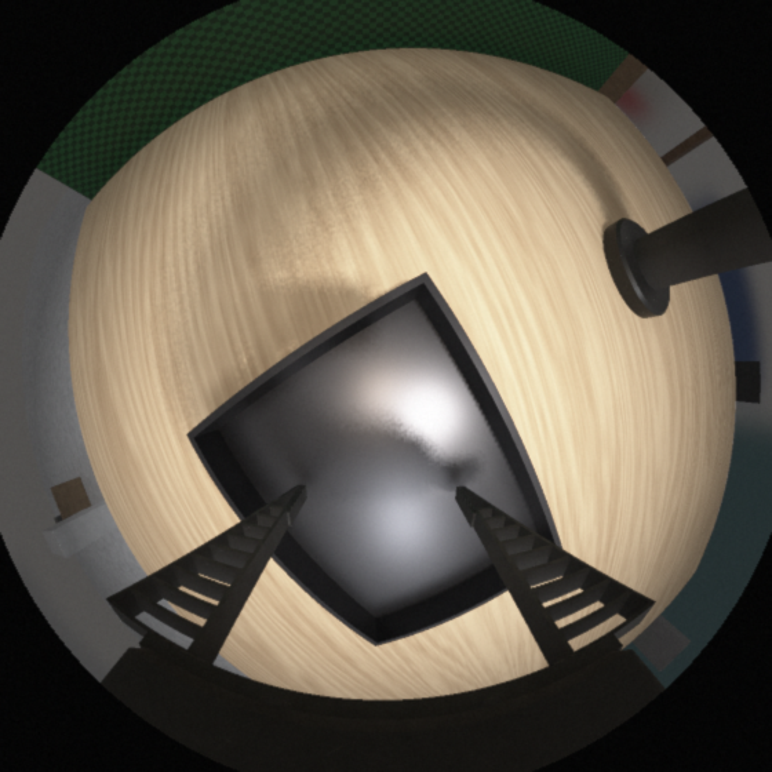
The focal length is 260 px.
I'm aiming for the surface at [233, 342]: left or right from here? left
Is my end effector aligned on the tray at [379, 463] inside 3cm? yep
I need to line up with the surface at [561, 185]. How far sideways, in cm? right 15.0cm
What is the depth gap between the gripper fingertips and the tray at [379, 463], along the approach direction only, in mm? 8mm
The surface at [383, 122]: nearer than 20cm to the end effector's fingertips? nope
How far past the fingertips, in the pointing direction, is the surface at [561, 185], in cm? 1.8cm
